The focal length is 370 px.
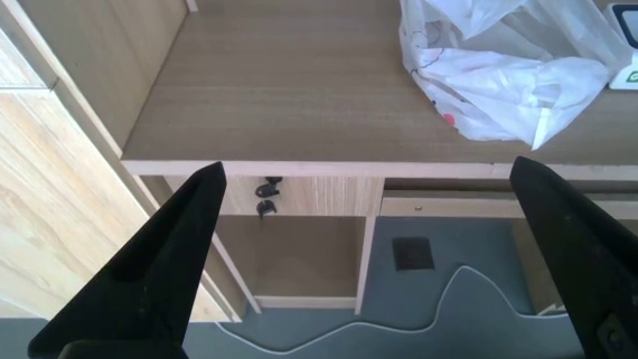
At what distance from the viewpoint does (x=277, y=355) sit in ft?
3.122

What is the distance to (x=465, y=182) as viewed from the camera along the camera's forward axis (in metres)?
0.511

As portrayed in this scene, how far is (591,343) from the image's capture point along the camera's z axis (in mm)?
85

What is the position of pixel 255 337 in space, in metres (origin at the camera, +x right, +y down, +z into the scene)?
(-0.169, 0.424, 0.978)

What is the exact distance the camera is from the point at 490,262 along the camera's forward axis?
108.7cm

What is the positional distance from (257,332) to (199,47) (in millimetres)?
746

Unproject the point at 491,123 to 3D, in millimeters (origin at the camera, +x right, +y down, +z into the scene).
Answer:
(194, -63, 406)

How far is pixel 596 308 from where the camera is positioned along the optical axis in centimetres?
8.3

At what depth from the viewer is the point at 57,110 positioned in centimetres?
36.5

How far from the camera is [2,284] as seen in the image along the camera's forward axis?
29.92 inches

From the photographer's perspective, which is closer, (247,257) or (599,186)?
(599,186)

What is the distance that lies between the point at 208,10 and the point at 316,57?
0.226 meters

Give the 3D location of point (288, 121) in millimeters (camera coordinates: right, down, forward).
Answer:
(-39, -73, 466)

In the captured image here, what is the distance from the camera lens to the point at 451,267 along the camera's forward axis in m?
1.084

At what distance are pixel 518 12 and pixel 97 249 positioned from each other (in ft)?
2.485

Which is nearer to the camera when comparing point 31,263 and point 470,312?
point 31,263

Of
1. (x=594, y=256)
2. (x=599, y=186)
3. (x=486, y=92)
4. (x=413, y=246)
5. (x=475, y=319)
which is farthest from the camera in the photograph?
(x=413, y=246)

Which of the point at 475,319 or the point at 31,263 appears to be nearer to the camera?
the point at 31,263

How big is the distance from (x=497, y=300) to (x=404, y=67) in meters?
0.809

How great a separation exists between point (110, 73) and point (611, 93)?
63.8 cm

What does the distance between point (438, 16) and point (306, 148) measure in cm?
28.2

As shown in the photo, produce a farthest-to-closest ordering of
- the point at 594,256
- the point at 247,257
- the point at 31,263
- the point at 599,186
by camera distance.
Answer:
the point at 247,257 > the point at 31,263 > the point at 599,186 > the point at 594,256

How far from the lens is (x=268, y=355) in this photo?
37.48 inches
